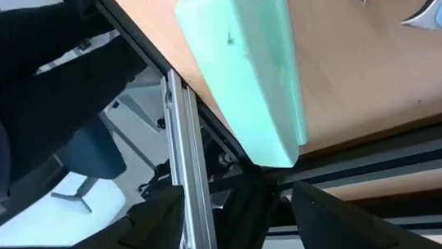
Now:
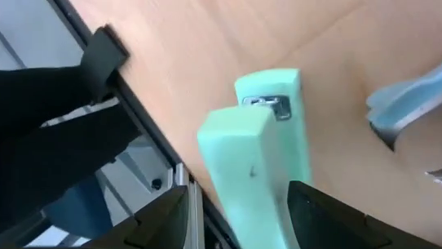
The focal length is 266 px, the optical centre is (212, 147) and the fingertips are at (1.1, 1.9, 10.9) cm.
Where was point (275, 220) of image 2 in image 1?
[256, 90]
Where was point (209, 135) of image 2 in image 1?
[185, 6]
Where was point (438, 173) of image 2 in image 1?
[409, 18]
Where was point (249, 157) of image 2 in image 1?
[224, 22]
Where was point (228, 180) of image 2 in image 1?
[207, 50]
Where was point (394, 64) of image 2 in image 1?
out of view
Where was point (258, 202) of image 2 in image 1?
[237, 72]
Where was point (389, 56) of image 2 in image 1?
out of view
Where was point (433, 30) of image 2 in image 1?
out of view
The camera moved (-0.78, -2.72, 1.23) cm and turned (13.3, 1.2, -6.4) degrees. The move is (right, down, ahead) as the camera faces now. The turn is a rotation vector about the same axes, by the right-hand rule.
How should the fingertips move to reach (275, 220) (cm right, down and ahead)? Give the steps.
Same point in image 1: (256, 90)
Lens distortion: small
Corrected for the turn = (256, 90) rotated by (-13.3, -1.2, 6.4) degrees = (252, 157)
Disparity in y = 157 - 220 = -63 px
Pixels from centre = 157 - 147 = 10 px
Depth = (focal length · move down - pixels from centre · move ahead) / disparity = (266 · (-2.72) - 10 · 1.23) / (-63) = (-723.52 - 12.3) / (-63) = -735.82 / (-63) = 11.7 cm
Right of the camera = (x - centre x) · depth / focal length = (275 - 212) · 11.7 / 266 = 2.8 cm
Down from the camera = (y - centre y) · depth / focal length = (220 - 147) · 11.7 / 266 = 3.2 cm
From the fingertips = (right, down, depth) - fingertips = (2.8, 3.2, 11.7) - (1.1, 1.9, 10.9) = (1.7, 1.3, 0.8) cm
Between the fingers? maybe
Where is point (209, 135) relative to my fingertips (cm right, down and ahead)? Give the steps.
Same point in image 1: (185, 6)
Lens distortion: small
Corrected for the turn = (185, 6) rotated by (-13.3, -1.2, 6.4) degrees = (193, 75)
Disparity in y = 75 - 135 = -60 px
Pixels from centre = 75 - 147 = -72 px
Depth = (focal length · move down - pixels from centre · move ahead) / disparity = (266 · (-2.72) - (-72) · 1.23) / (-60) = (-723.52 - (-88.56)) / (-60) = -634.96 / (-60) = 10.6 cm
Right of the camera = (x - centre x) · depth / focal length = (209 - 212) · 10.6 / 266 = -0.1 cm
Down from the camera = (y - centre y) · depth / focal length = (135 - 147) · 10.6 / 266 = -0.5 cm
From the fingertips = (right, down, depth) - fingertips = (-0.1, -0.5, 10.6) - (1.1, 1.9, 10.9) = (-1.2, -2.4, -0.3) cm
Between the fingers? no
